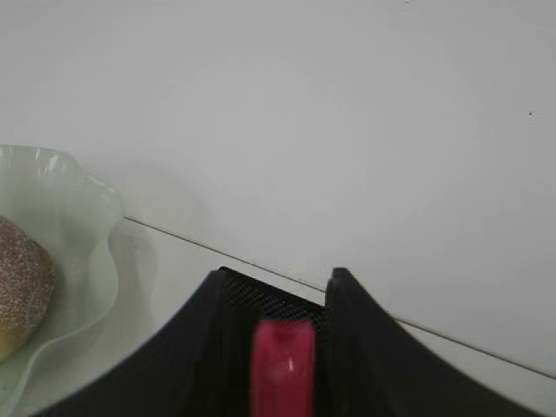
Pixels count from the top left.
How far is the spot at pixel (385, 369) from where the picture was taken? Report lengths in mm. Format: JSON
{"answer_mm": 72}
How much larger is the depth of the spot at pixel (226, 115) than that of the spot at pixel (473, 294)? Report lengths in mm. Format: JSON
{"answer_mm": 149}
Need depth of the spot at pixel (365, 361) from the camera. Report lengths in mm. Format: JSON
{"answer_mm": 76}
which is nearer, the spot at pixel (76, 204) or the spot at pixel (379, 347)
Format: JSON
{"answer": "spot at pixel (379, 347)"}
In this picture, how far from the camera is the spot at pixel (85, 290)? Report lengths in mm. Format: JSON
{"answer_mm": 290}
